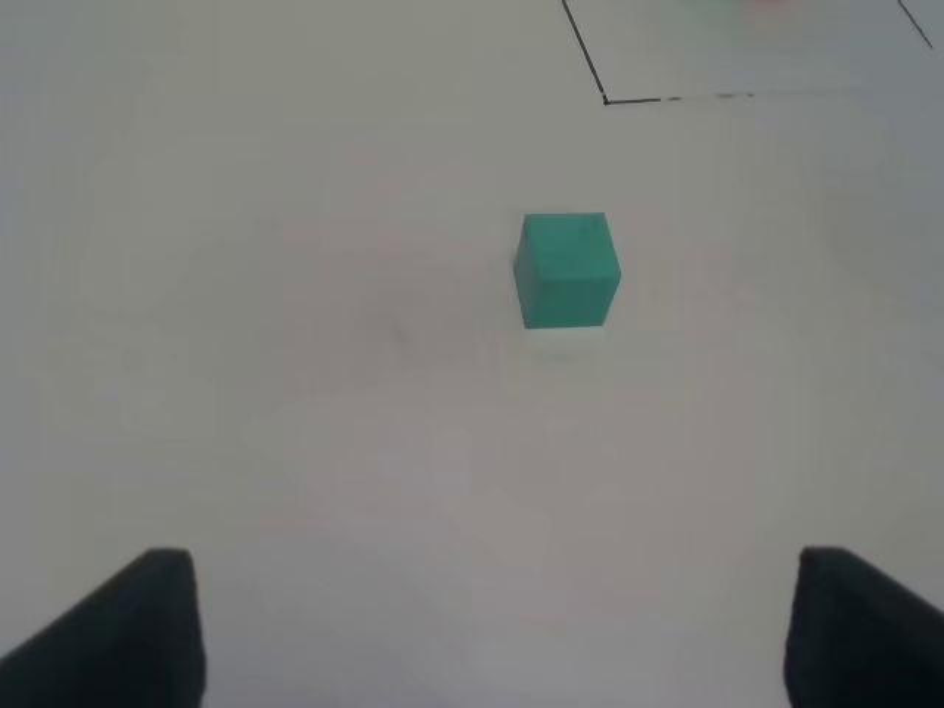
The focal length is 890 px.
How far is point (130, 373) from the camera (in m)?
0.390
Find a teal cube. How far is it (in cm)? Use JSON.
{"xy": [568, 273], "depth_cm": 39.9}
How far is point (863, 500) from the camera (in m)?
0.393
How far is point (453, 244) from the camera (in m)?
0.452
